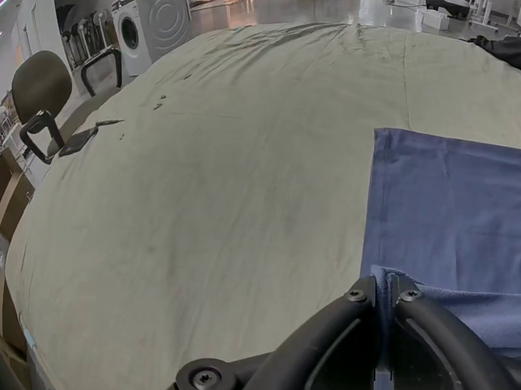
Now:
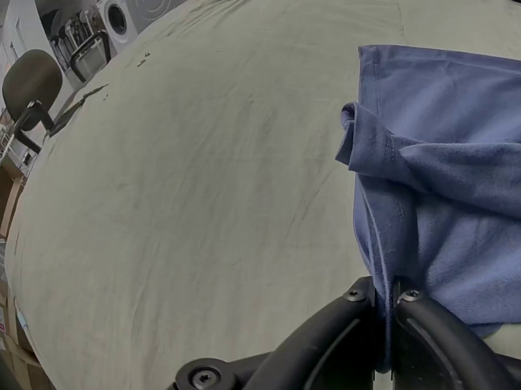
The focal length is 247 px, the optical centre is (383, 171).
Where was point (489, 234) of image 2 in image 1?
hidden
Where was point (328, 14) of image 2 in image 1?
[339, 88]
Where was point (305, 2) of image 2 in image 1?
[317, 68]
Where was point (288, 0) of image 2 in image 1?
[301, 62]
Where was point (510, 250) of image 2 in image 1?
hidden
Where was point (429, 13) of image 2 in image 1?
[432, 92]
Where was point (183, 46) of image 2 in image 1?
[200, 100]
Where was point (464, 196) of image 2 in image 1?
hidden
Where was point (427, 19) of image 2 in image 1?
[430, 99]
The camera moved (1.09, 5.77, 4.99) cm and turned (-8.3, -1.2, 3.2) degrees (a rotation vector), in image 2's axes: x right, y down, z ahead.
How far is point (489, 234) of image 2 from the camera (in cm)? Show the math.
In image 1: hidden, so can't triangulate
Estimated depth ~ 13.9 cm
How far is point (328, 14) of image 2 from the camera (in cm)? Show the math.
In image 1: (339, 88)
Lens distortion: too large to triangulate
Estimated depth ~ 35.5 cm
